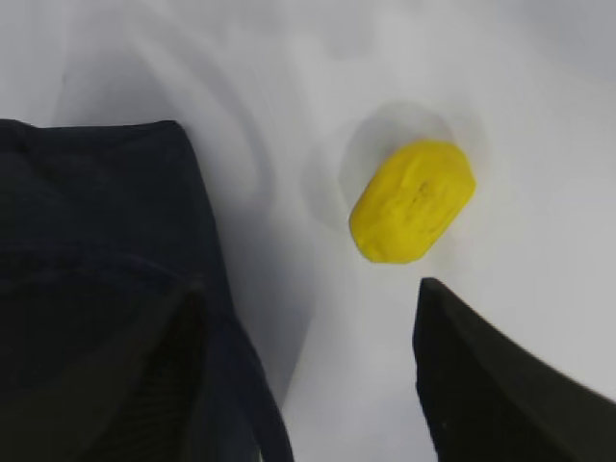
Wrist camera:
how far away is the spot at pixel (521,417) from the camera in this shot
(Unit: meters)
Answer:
It's roughly 0.066 meters from the lens.
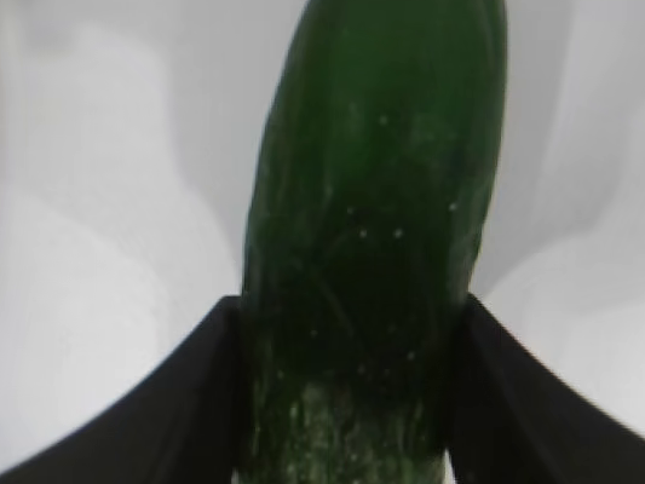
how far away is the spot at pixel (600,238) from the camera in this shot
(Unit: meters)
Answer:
It's roughly 0.116 meters from the lens.
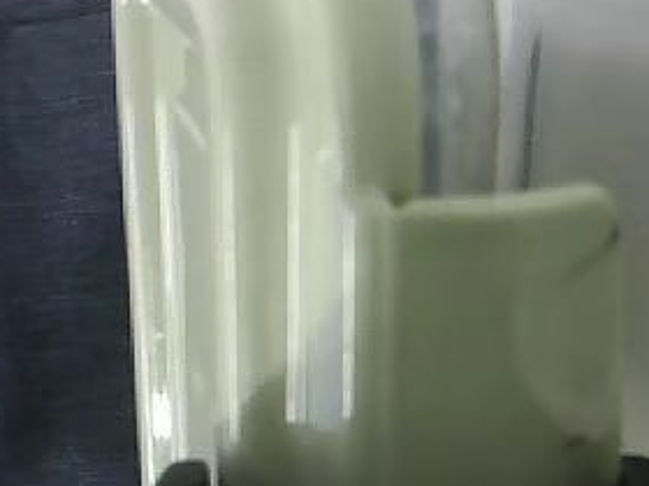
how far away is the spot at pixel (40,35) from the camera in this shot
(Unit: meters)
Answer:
It's roughly 0.356 meters from the lens.
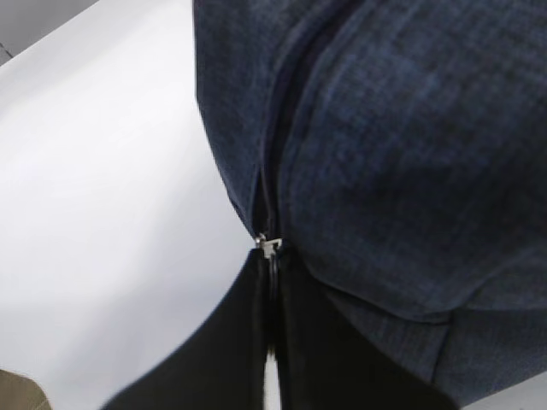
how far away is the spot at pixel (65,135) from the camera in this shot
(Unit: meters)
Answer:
It's roughly 0.410 meters from the lens.
